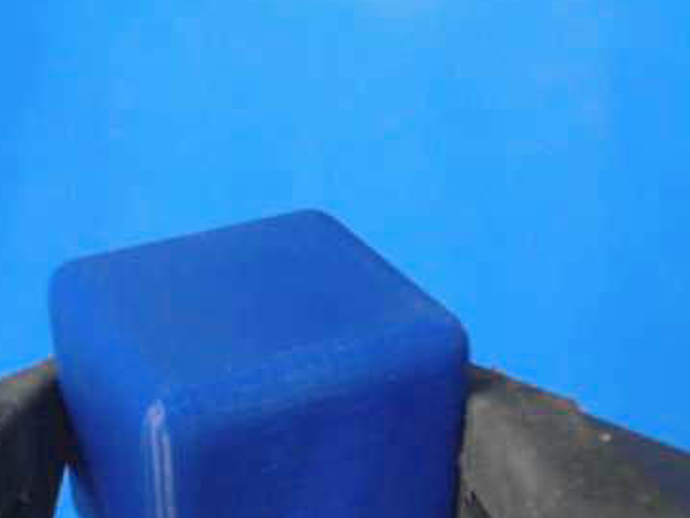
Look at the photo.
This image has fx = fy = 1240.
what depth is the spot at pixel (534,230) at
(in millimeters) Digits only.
399

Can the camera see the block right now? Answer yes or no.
yes

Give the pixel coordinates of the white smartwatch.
no white smartwatch in view

